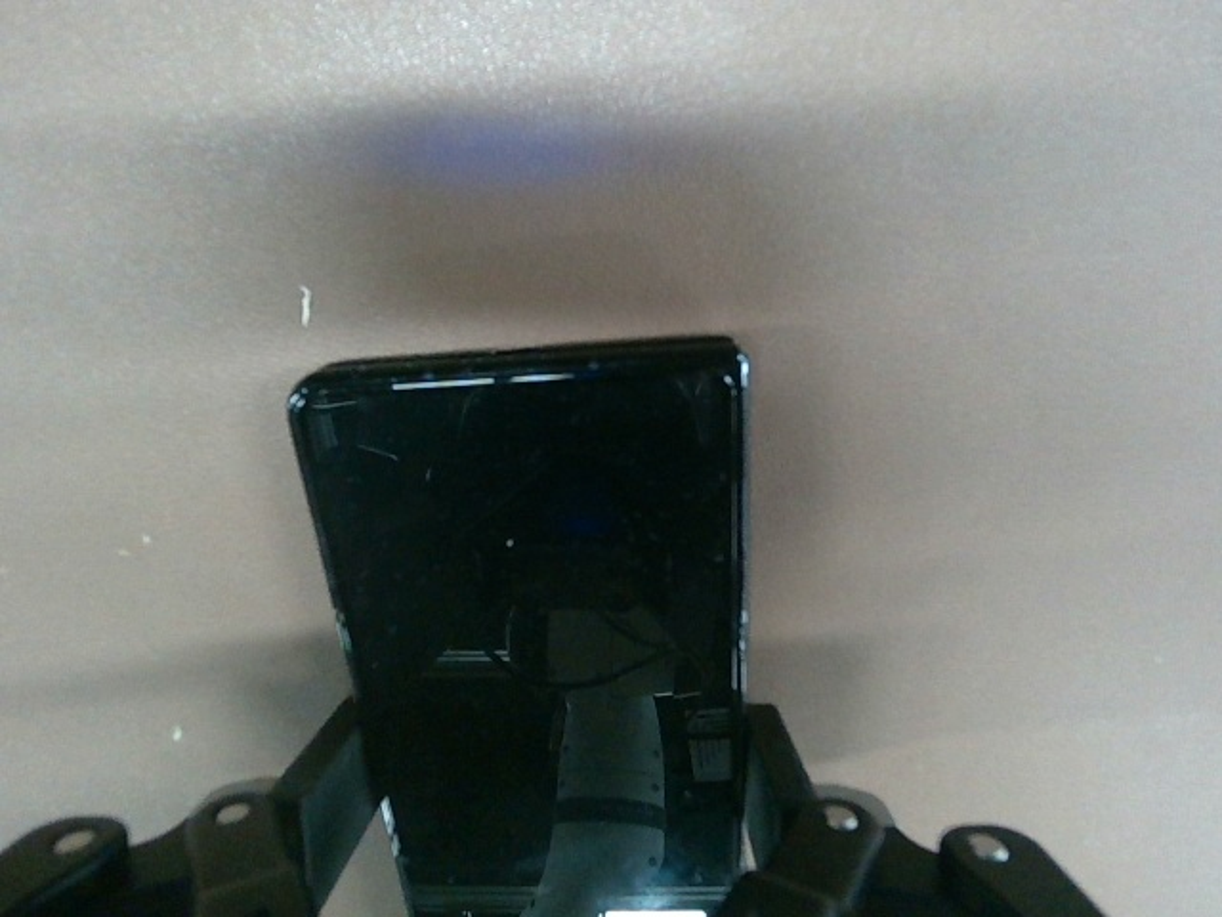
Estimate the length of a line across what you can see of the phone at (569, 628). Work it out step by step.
Real size ≈ 6.9 cm
Edges: (340, 636), (745, 623)
Apparent size = √((745 - 340)² + (636 - 623)²) = 405 px
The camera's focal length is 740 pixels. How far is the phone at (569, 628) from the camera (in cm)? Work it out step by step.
Distance from the camera = focal length · real size / apparent size = 740 · 6.9 / 405 = 12.6 cm
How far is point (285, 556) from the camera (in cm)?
13.0
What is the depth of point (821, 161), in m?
0.110
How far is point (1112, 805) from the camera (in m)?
0.166
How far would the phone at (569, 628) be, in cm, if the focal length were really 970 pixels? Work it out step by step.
Distance from the camera = focal length · real size / apparent size = 970 · 6.9 / 405 = 16.5 cm
